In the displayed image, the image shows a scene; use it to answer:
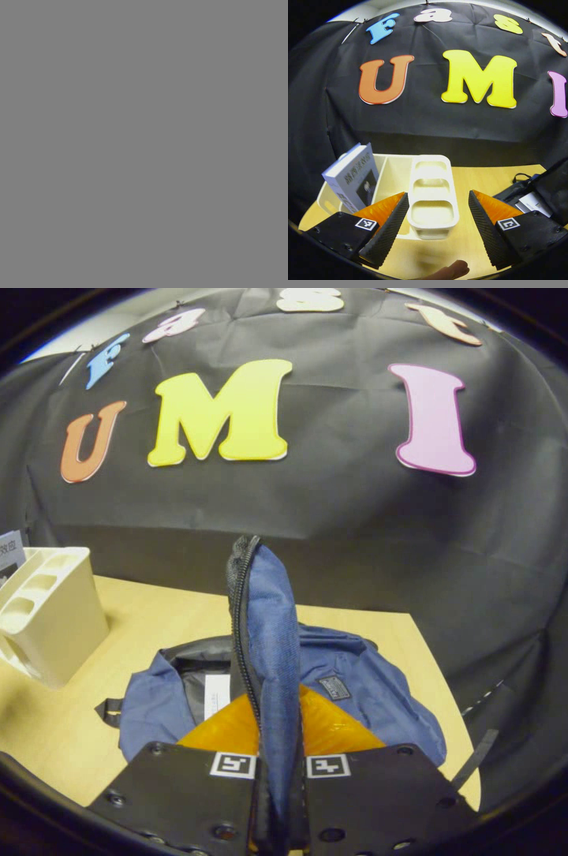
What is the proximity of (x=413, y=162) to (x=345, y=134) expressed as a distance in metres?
0.57

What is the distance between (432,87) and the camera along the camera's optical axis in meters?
0.50

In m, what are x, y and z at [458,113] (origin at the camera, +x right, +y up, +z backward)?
(0.131, 0.132, -0.520)

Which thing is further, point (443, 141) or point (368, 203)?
point (443, 141)

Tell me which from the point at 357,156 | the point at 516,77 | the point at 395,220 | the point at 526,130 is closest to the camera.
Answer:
the point at 395,220

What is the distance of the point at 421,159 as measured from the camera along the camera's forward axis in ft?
1.11

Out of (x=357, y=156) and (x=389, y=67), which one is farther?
(x=389, y=67)

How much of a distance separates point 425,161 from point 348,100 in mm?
584

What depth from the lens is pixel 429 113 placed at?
21.30 inches

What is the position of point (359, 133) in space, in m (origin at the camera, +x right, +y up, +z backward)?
(-0.385, 0.041, -0.613)

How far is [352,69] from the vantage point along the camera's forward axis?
1.599 ft

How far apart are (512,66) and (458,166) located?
64.0 cm

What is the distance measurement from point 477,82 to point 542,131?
446mm

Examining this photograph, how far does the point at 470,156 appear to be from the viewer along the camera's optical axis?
0.57m

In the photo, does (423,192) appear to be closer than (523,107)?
Yes

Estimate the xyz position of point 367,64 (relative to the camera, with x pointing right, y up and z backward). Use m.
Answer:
(-0.336, 0.461, -0.483)

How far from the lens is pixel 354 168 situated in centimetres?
21.3

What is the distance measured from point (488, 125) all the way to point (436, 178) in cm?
38.5

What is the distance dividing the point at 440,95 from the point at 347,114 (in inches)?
20.31

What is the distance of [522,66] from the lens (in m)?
0.35

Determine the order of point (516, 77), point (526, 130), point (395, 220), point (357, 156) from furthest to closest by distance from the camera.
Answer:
point (526, 130) → point (516, 77) → point (357, 156) → point (395, 220)

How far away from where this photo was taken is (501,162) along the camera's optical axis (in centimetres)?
56.3

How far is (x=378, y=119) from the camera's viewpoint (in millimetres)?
579
